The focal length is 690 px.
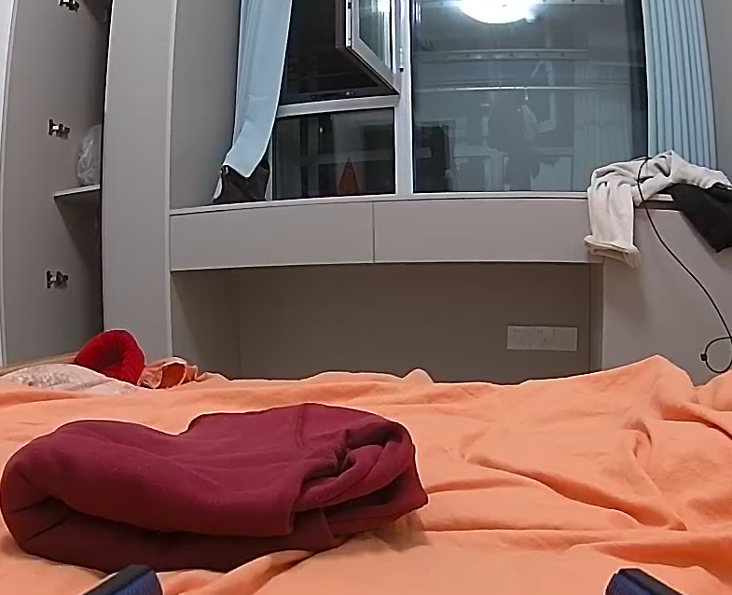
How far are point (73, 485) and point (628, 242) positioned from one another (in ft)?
5.661

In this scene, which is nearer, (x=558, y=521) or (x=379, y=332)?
(x=558, y=521)

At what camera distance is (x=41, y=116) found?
7.571ft

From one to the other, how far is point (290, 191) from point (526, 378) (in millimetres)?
1255

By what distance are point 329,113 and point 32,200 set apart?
1231mm

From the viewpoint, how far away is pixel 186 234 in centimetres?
224.1

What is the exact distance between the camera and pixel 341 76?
2.822 m

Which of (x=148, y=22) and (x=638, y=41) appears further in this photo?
(x=638, y=41)

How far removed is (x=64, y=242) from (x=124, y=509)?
2367 millimetres

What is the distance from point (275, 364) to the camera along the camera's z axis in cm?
270.4

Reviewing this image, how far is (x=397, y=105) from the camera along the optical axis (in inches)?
107.21

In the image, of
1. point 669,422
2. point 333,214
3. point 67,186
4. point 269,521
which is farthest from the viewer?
point 67,186

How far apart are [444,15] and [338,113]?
635 millimetres

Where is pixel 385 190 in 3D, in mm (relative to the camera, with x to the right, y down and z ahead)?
(79, -440, 2824)

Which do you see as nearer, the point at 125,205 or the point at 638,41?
the point at 125,205

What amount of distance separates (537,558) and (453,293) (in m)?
2.211

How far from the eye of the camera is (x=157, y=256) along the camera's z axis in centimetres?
224.5

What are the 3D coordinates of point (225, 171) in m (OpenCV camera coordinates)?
(-0.484, -0.445, 2.343)

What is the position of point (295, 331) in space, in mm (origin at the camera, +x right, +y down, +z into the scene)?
(-275, 130, 2683)

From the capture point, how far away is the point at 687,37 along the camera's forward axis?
2.228m

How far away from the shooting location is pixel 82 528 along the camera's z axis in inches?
13.41

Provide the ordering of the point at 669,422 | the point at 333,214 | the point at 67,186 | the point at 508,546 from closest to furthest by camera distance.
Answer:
the point at 508,546 < the point at 669,422 < the point at 333,214 < the point at 67,186

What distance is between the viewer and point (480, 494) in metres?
0.465
